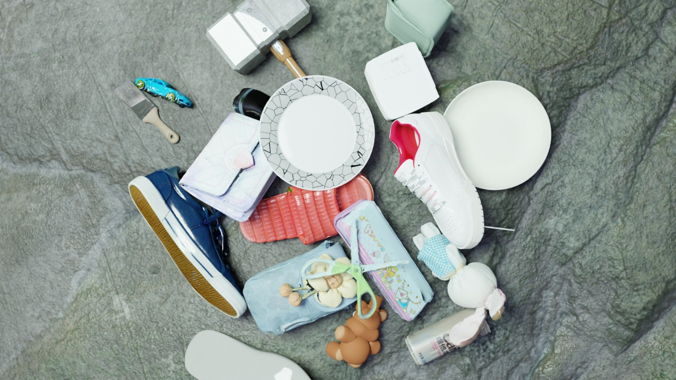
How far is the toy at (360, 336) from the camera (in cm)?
83.4
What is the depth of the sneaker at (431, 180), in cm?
76.7
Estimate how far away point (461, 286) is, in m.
0.750
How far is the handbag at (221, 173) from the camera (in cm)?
80.9
